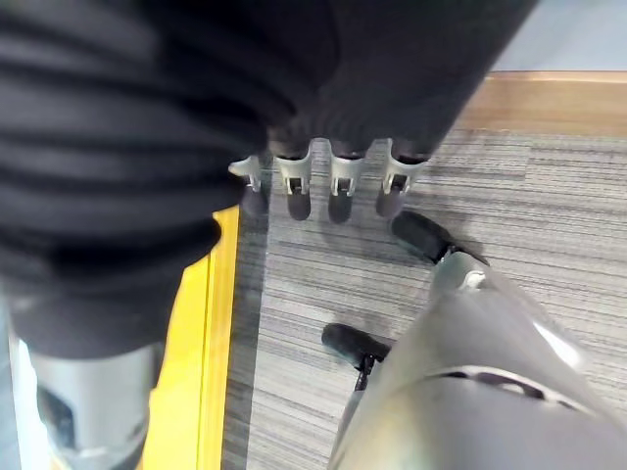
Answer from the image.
The scene depth at point (324, 110) is 9.1 centimetres.
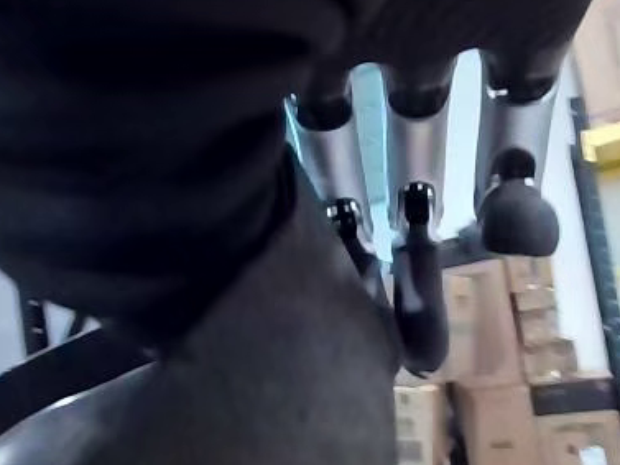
The scene depth at point (153, 352) is 7.3 centimetres.
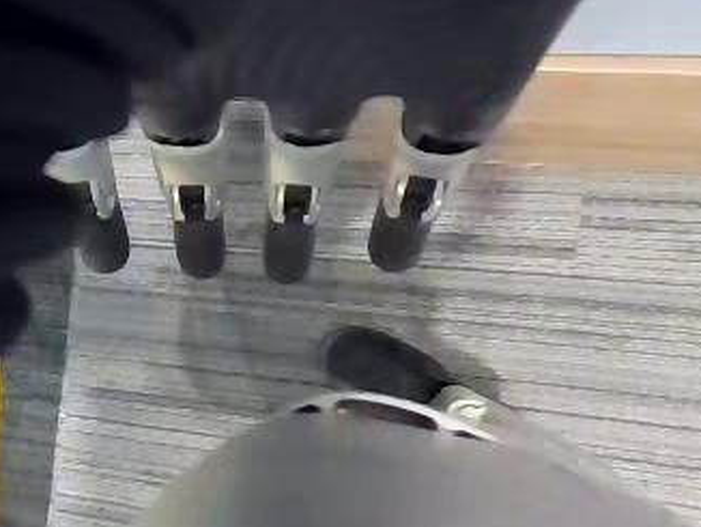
The scene depth at point (317, 482) is 13.4 centimetres.
